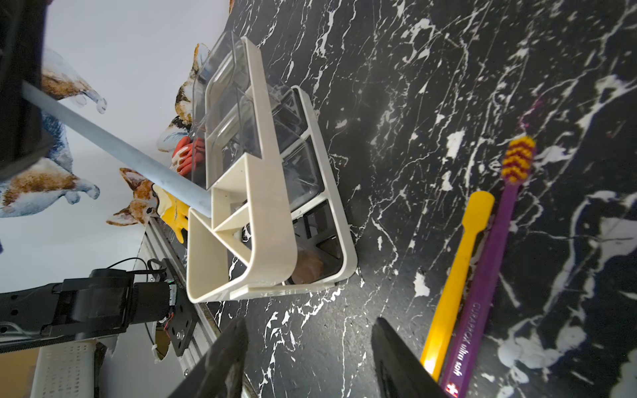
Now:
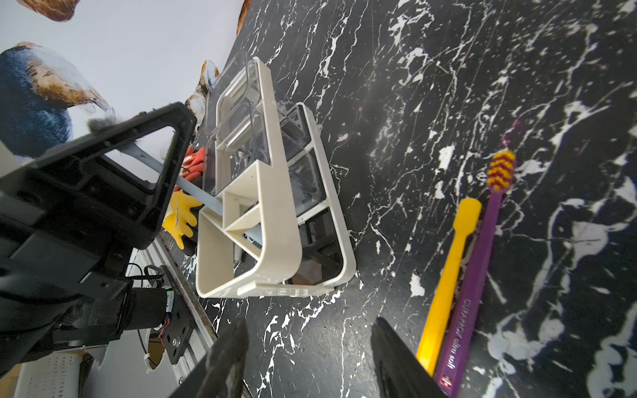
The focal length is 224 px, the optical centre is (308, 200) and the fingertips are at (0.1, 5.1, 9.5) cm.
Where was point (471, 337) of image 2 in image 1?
[480, 343]
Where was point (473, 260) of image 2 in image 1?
[484, 259]
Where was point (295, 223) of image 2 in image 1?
[289, 221]
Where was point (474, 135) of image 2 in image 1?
[487, 118]
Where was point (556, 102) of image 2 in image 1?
[585, 77]
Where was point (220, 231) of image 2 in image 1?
[209, 232]
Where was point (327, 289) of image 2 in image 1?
[328, 285]
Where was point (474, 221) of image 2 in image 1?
[486, 217]
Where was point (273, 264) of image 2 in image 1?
[265, 268]
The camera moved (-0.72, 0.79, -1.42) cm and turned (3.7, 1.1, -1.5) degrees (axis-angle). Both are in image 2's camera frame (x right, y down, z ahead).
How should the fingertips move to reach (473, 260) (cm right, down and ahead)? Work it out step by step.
Match in image 1: (484, 259)
Lens distortion: small
Corrected for the turn = (484, 259) rotated by (-3.7, -1.1, 1.5) degrees = (479, 278)
Shift in y = 278 - 260 = 18 px
Pixels from centre = 278 - 200 = 78 px
Depth = (focal length * move down - pixels from centre * move ahead) / shift = (224 * 0.79 - 78 * (-1.42)) / 18 = (176.96 - (-110.76)) / 18 = 287.72 / 18 = 16.0 cm
Right of the camera: about 11.9 cm
Down from the camera: about 4.0 cm
Offset = (right, down, depth) - fingertips = (11.9, 4.0, 16.0) - (0.1, 5.1, 9.5) = (11.8, -1.1, 6.5) cm
Between the fingers? no
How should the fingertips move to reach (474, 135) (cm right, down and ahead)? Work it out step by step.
Match in image 1: (487, 118)
Lens distortion: small
Corrected for the turn = (487, 118) rotated by (-3.7, -1.1, 1.5) degrees = (478, 140)
Shift in y = 140 - 135 = 5 px, too small to triangulate
Estimated depth: about 17.7 cm
Right of the camera: about 13.2 cm
Down from the camera: about -4.9 cm
Offset = (right, down, depth) - fingertips = (13.2, -4.9, 17.7) - (0.1, 5.1, 9.5) = (13.1, -10.0, 8.2) cm
Between the fingers? no
